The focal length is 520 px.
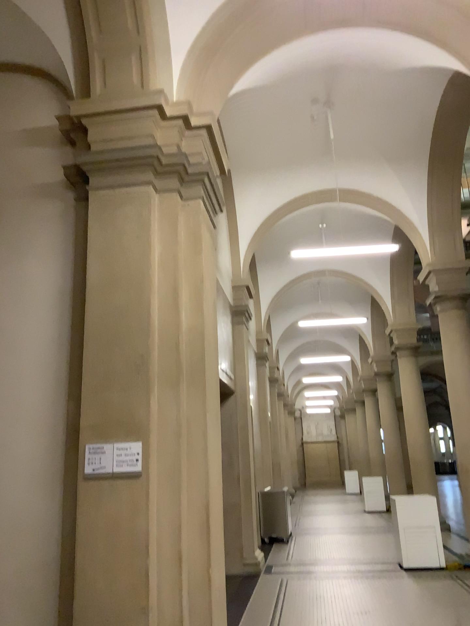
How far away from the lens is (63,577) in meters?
3.72

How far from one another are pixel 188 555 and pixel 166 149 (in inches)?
131

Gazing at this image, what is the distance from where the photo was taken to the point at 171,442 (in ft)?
13.0

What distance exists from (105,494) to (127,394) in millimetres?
726

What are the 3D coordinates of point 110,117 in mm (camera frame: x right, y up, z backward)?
(-1107, 1708, -4605)

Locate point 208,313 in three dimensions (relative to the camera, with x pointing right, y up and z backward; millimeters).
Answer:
(-249, -16, -4676)

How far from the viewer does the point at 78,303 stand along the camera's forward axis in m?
4.50

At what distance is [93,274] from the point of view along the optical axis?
4.25 m

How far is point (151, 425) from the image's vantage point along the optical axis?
3.89m

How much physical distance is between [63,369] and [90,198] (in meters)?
1.47

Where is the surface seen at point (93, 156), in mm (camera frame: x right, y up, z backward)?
(-1230, 1333, -4504)

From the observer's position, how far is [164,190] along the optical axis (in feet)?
14.8

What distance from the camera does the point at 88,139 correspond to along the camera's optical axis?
4613 mm

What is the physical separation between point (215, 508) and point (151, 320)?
153 centimetres

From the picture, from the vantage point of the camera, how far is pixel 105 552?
12.0 ft

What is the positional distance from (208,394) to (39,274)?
183 cm

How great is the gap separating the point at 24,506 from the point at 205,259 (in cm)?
253

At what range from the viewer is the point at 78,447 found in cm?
387
